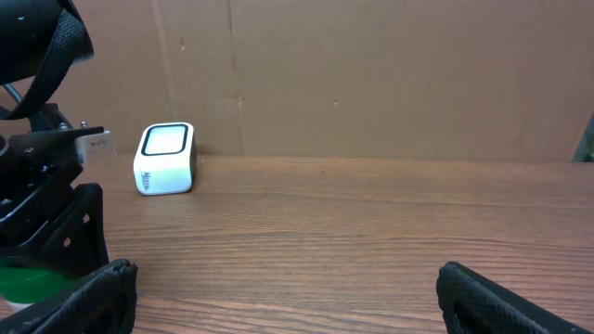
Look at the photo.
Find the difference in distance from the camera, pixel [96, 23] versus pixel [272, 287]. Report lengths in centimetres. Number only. 24.7
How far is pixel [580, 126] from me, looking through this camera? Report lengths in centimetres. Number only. 55.6
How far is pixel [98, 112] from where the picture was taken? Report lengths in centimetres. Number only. 65.5
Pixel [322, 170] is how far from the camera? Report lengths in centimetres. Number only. 57.6
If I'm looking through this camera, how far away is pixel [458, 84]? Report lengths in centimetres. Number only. 54.7
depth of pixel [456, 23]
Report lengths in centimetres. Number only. 50.5
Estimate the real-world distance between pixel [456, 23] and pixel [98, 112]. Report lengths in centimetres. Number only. 72.9
